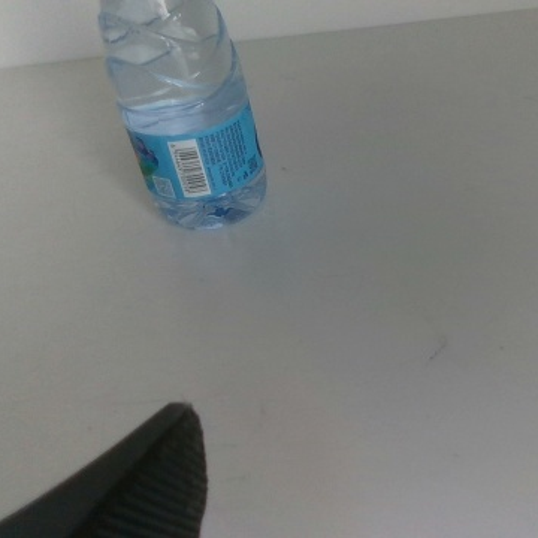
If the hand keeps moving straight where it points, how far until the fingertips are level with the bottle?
about 23.9 centimeters
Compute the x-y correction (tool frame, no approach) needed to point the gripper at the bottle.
left by 10.4 centimeters, up by 5.3 centimeters
